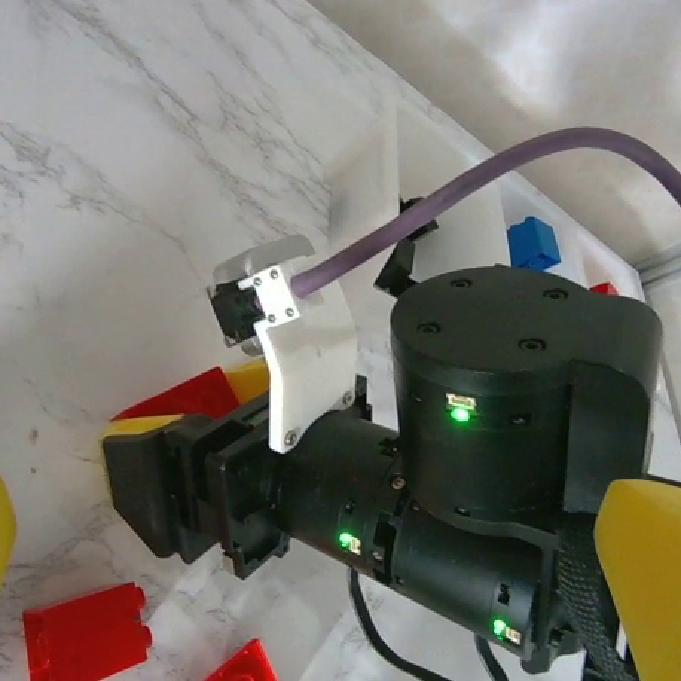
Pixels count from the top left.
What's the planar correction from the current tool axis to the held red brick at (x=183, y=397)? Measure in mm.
You'd move 62 mm left and 110 mm down.

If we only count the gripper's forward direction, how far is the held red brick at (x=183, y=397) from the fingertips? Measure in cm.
Approx. 17.4 cm.

